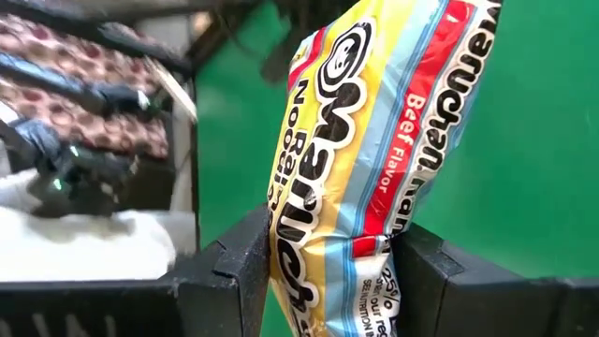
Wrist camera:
The depth of the point at [528, 109] minus the depth of the point at [398, 219] comes out to 6.5 in.
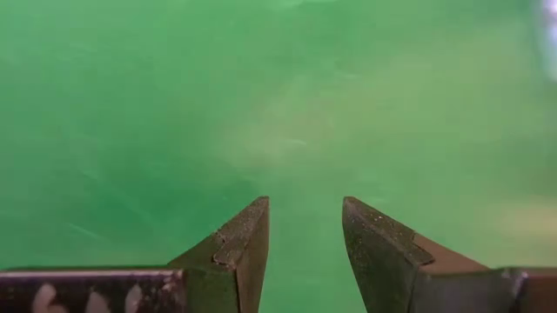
The depth of the point at [358, 183] minus the depth of the point at [416, 235] comes out to 4.3 in.
